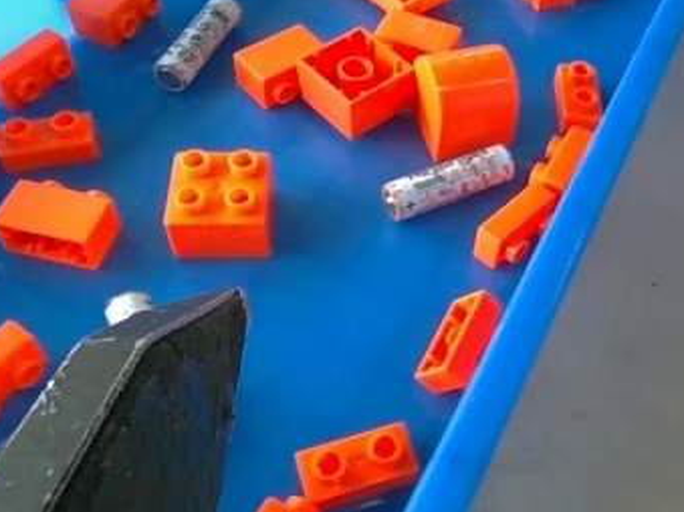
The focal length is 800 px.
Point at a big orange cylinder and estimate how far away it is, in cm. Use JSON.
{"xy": [469, 93], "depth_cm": 26.8}
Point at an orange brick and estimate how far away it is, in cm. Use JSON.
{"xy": [218, 214], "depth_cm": 24.2}
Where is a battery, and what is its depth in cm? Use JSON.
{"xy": [442, 184], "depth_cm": 26.4}
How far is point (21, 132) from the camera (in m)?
0.265
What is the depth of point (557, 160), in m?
0.271
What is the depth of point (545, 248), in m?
0.200
